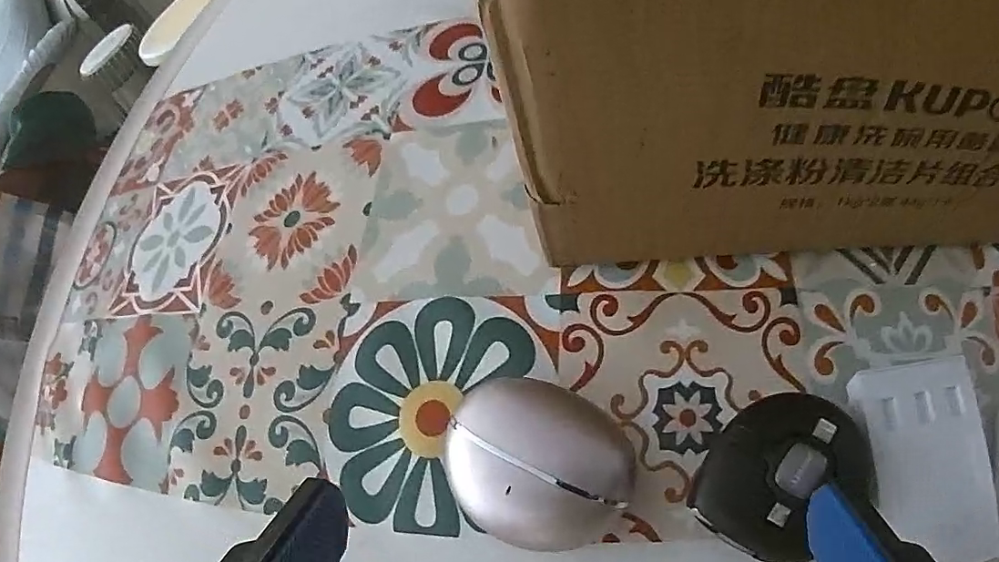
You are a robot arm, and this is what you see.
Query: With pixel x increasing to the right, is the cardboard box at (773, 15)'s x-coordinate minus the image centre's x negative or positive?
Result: positive
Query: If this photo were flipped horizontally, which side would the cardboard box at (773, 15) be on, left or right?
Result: left
